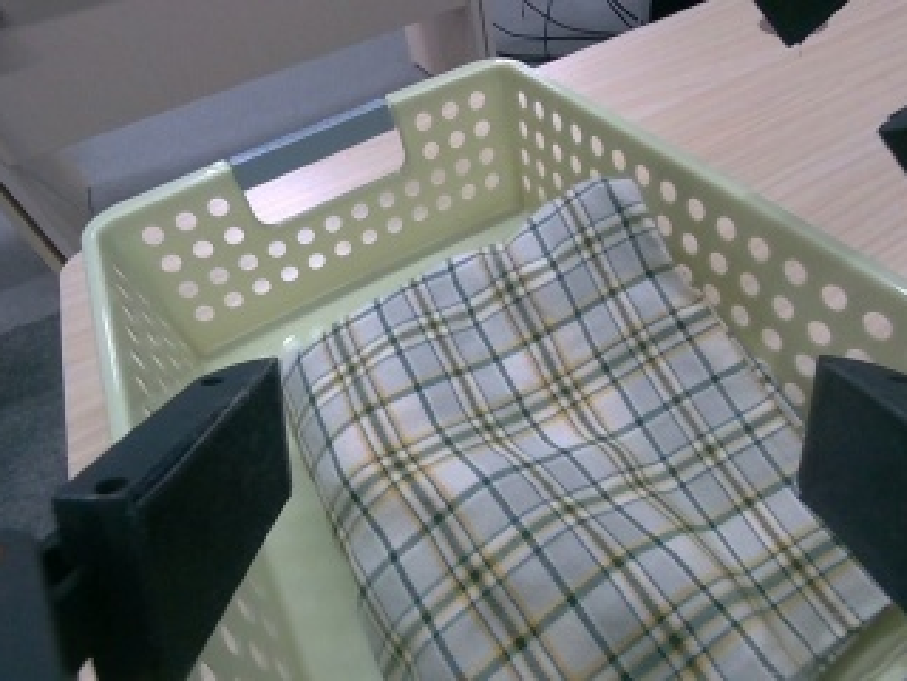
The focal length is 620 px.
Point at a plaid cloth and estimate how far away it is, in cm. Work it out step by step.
Location: (548, 432)
Opposite edges: (363, 599), (770, 392)
Size in the image = √((770 − 363)² + (599 − 392)²) = 457 px
True size ≈ 14.9 cm
Depth = focal length × true size / size in the image = 620 × 14.9 / 457 = 20.2 cm
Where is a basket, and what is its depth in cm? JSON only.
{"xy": [219, 288], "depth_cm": 29.6}
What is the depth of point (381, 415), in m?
0.199
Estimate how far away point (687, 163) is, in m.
0.224
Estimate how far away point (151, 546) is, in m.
0.061
